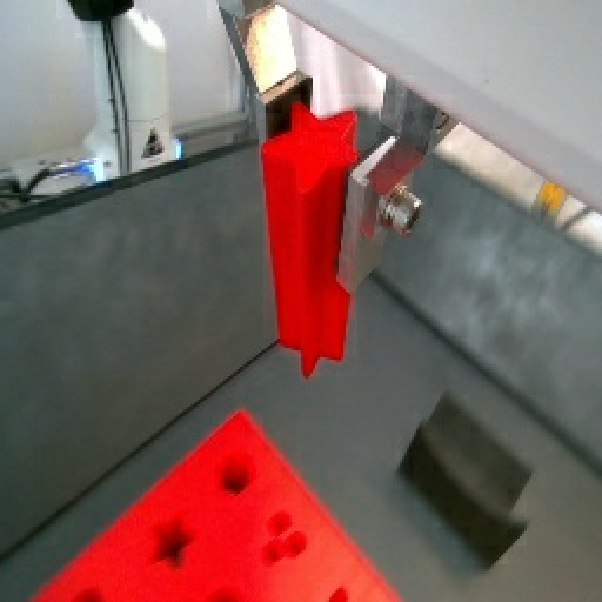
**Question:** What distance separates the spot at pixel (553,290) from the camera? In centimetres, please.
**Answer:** 55.7 centimetres.

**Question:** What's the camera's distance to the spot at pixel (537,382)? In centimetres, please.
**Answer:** 54.2 centimetres.

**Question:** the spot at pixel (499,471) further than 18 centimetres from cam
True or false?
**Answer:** True.

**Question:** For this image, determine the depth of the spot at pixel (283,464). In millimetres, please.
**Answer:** 374 millimetres.

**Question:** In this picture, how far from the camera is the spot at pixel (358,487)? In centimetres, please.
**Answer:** 42.9 centimetres.

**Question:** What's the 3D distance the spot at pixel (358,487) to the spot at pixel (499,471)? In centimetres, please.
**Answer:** 18.0 centimetres.

